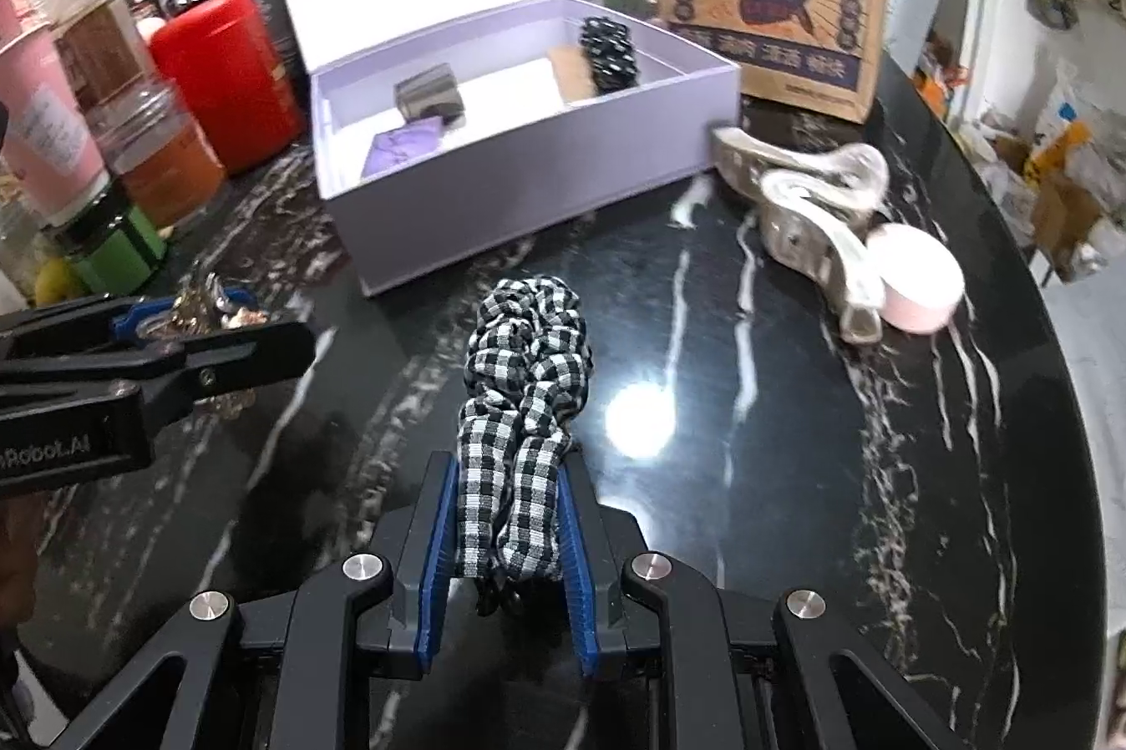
<question>I'd like to know the width of the black-and-white checked scrunchie. In centimeters, please. Number only.</question>
<answer>2.5</answer>
<question>The black-and-white checked scrunchie is how far from the camera, in centimeters? Number only.</question>
<answer>13.0</answer>
<question>Could you tell me how far apart the black-and-white checked scrunchie seen at x=528, y=354 and the brown paper bag seen at x=760, y=0 really are, in centimeters? Number only.</question>
<answer>29.7</answer>
